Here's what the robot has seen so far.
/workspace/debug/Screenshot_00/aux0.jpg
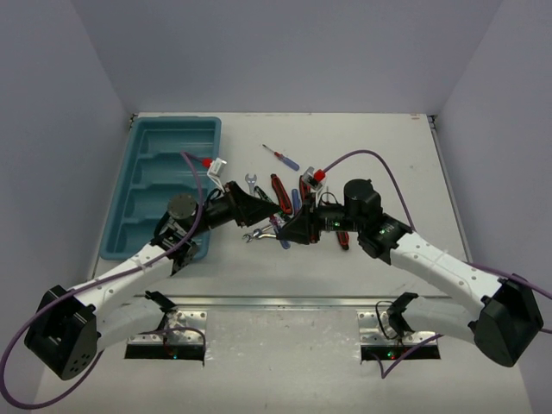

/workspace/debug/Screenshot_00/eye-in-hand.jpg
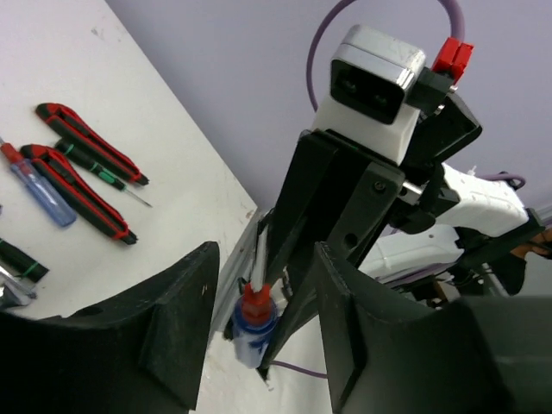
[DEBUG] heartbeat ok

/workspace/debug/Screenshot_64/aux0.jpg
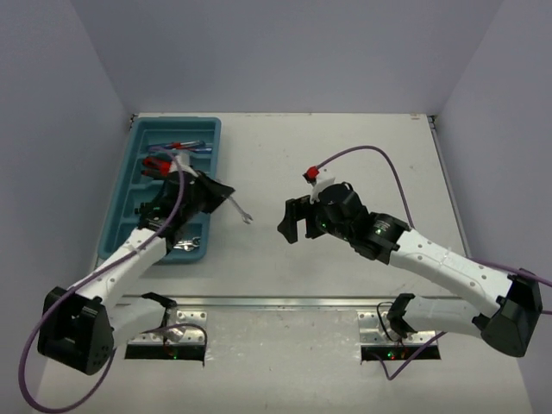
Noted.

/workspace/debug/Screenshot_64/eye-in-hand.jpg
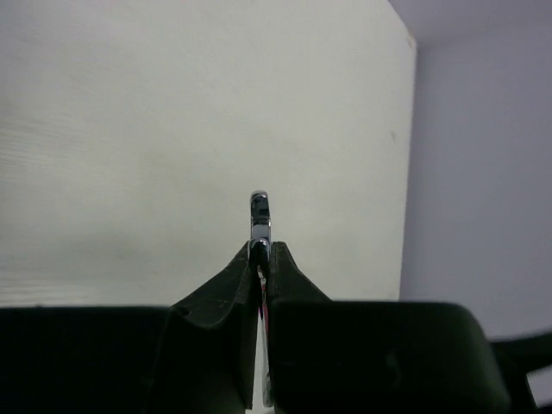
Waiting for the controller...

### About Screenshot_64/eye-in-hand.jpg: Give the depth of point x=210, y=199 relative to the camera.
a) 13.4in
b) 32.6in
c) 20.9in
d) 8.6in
a

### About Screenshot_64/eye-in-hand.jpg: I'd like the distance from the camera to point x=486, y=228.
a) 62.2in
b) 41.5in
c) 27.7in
c

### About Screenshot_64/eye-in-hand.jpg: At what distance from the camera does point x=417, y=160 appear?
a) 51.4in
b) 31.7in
b

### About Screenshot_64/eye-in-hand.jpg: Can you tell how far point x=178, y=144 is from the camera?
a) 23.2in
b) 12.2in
b

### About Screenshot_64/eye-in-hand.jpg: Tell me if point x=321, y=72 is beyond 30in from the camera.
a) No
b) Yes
a

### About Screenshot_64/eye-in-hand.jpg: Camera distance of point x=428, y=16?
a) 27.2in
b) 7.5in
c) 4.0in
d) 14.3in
a

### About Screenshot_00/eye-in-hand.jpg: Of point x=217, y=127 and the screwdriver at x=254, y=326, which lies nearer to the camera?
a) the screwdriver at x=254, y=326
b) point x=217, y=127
a

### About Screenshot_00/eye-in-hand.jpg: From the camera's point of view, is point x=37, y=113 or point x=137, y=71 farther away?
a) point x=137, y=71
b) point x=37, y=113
a

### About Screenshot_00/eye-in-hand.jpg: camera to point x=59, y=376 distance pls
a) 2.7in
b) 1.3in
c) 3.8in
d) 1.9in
d

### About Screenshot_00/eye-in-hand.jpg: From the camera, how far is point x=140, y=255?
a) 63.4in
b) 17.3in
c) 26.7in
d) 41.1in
b

